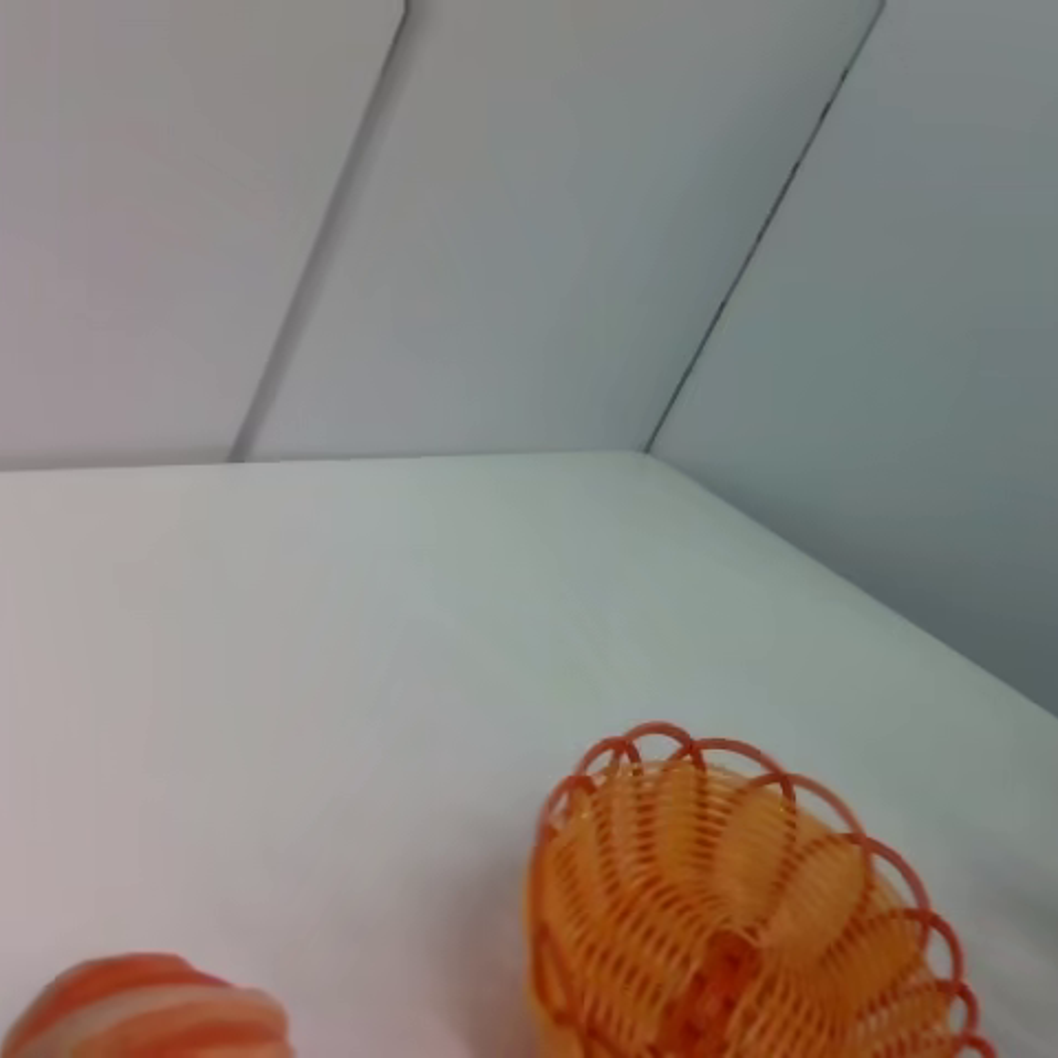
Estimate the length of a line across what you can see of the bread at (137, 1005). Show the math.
Physical size ≈ 4.7 cm
Endpoints: (29, 1005), (281, 1005)
Apparent size = 281 - 29 = 252 px
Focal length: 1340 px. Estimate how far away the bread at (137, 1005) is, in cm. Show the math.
Distance from the camera = focal length × physical size / apparent size = 1340 × 4.7 / 252 = 25.0 cm
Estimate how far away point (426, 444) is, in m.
0.722
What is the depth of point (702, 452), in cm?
95.8
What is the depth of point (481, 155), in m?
0.614
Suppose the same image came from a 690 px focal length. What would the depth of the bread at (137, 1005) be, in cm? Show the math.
Distance from the camera = focal length × physical size / apparent size = 690 × 4.7 / 252 = 12.9 cm
